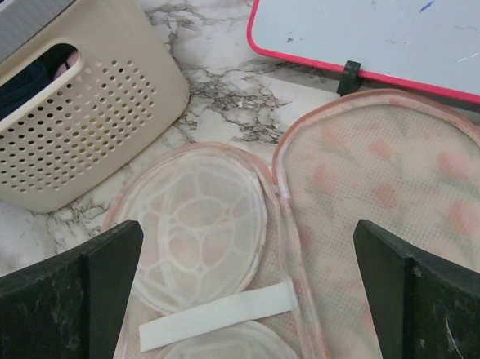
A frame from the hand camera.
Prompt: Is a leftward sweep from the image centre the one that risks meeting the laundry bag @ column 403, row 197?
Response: no

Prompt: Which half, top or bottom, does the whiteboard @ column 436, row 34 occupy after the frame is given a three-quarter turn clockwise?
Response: top

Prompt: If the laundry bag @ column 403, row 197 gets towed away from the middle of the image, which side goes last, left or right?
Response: left

